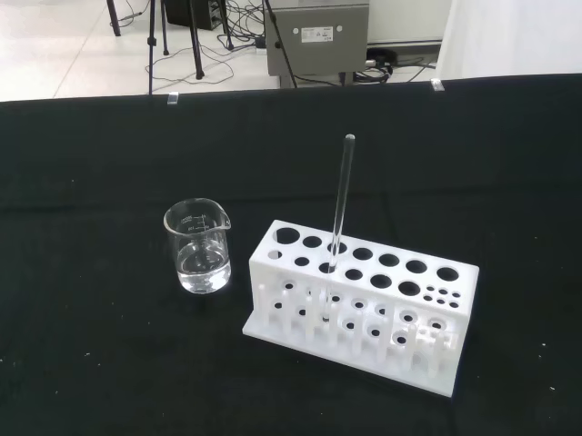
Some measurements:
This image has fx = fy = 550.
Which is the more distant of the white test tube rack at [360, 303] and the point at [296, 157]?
the point at [296, 157]
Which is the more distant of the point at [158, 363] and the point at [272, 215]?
the point at [272, 215]
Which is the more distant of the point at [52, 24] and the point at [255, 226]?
the point at [52, 24]
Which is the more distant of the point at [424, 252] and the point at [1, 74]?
the point at [1, 74]
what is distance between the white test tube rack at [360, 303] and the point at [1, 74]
~291.4 centimeters
